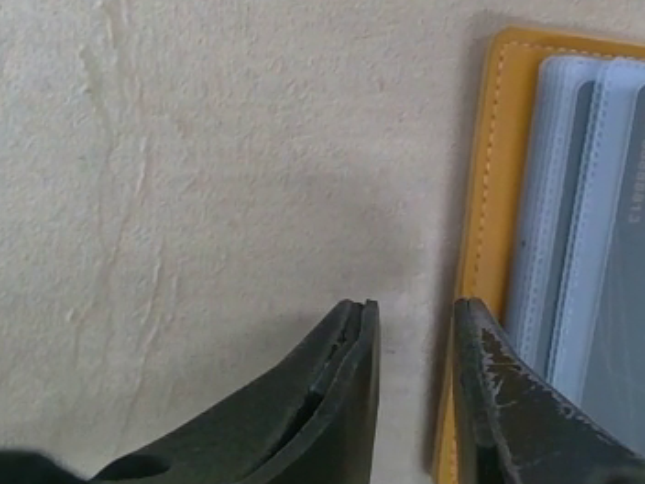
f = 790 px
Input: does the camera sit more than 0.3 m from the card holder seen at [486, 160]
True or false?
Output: False
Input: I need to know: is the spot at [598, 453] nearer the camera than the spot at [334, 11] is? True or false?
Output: True
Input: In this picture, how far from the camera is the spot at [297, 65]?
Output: 0.155 m
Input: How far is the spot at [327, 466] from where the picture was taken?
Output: 0.089 m
